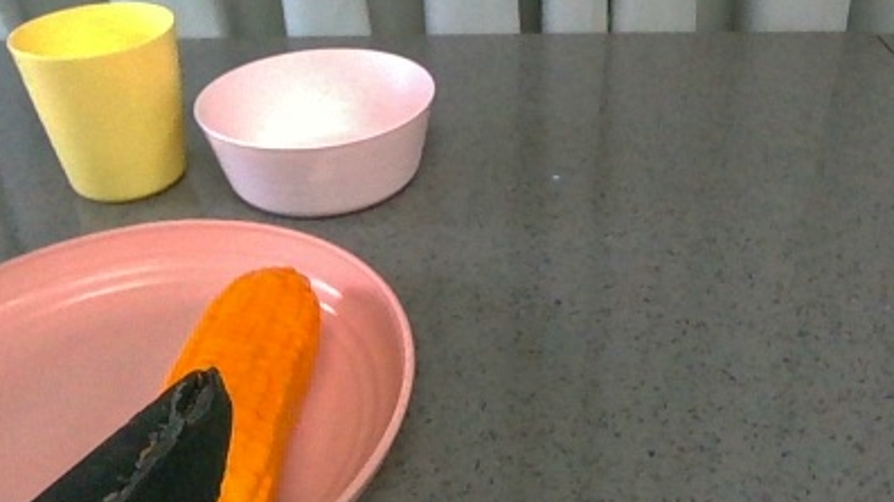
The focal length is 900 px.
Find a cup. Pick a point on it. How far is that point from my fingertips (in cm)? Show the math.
Where the fingertips would meet: at (562, 388), depth: about 10.0 cm
Cup: at (97, 64), depth: about 40.4 cm
Ahead = object depth - fingertip depth = 40.4 - 10.0 = 30.4 cm
Right of the fingertips: about -18.6 cm
Down from the fingertips: about -7.8 cm
Straight-line distance = sqrt(ahead^2 + right^2 + down^2) = sqrt(30.4^2 + (-18.6)^2 + (-7.8)^2) = 36.5 cm
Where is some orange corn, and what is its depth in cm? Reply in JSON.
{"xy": [257, 332], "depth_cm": 30.3}
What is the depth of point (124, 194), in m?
0.452
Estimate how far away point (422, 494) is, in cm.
28.8
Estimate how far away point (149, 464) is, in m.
0.081
